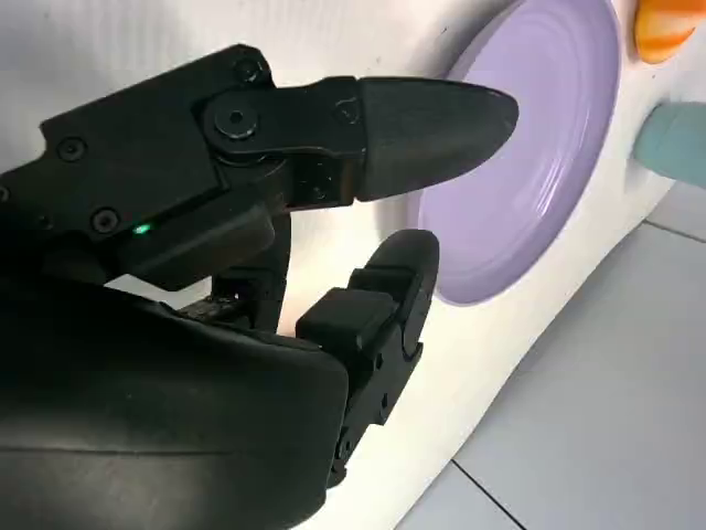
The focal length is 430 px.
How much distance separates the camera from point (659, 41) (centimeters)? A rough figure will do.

36 centimetres.

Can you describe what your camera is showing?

A black robotic gripper reaches over a white surface toward a light purple plate, with an orange-and-white object and a teal object partly in view near the edge and grey tiles beyond.

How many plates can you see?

Just one

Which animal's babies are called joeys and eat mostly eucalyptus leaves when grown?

The koala

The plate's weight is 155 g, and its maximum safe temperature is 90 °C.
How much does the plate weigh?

The plate weighs 155 g.

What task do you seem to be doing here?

Possibly tidying or setting a table

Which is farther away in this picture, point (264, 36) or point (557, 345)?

Point (557, 345).

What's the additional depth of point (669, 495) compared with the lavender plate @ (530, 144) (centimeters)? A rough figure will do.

13 centimetres.

